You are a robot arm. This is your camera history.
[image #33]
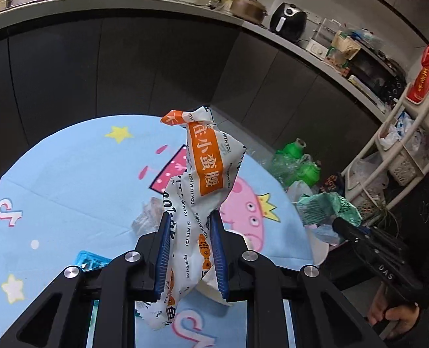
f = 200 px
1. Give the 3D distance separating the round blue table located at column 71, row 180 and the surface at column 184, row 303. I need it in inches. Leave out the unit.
9.6
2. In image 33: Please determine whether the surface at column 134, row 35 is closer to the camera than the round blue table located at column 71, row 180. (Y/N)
N.
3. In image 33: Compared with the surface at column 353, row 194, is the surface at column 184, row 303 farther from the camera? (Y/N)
N.
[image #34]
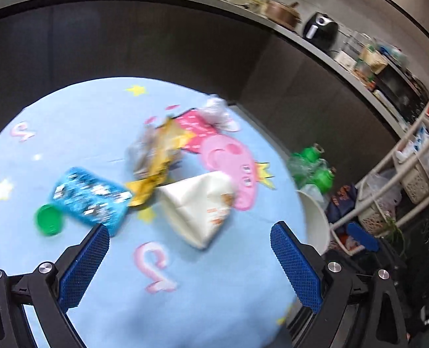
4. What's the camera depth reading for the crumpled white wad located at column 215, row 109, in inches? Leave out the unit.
14.8
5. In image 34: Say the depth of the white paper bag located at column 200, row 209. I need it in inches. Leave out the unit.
8.9
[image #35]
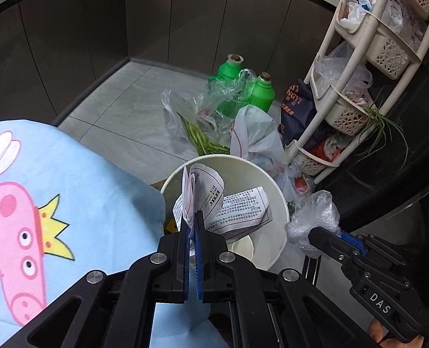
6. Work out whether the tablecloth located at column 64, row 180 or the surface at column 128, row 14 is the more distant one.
surface at column 128, row 14
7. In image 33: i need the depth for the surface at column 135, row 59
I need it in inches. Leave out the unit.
28.4
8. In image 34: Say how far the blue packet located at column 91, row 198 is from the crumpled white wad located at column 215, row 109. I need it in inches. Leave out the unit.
10.7
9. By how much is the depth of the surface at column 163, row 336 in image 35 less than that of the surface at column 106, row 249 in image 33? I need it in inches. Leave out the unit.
4.3
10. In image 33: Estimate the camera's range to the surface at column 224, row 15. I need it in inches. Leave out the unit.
36.7
